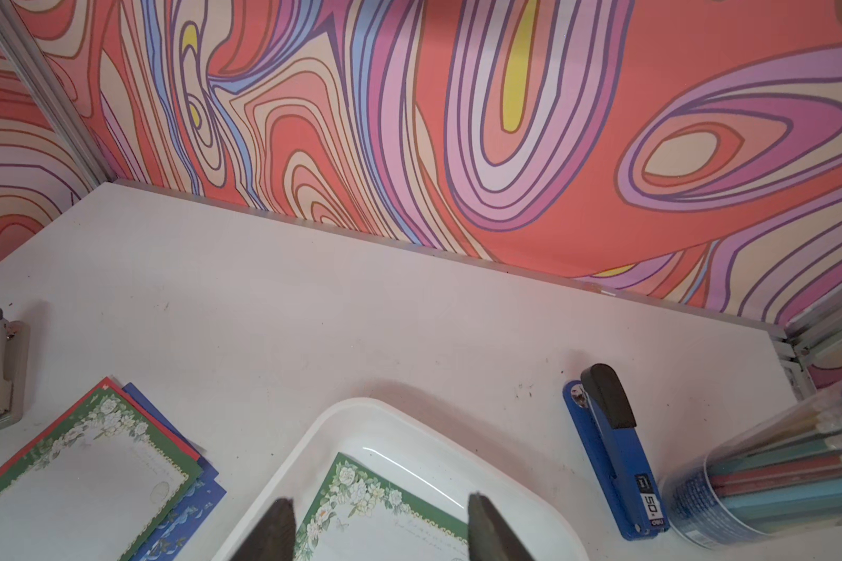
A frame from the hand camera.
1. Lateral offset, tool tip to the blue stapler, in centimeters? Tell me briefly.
To line the gripper up with the blue stapler, it needs to move 23.0cm right.
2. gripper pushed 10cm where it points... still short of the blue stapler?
Yes.
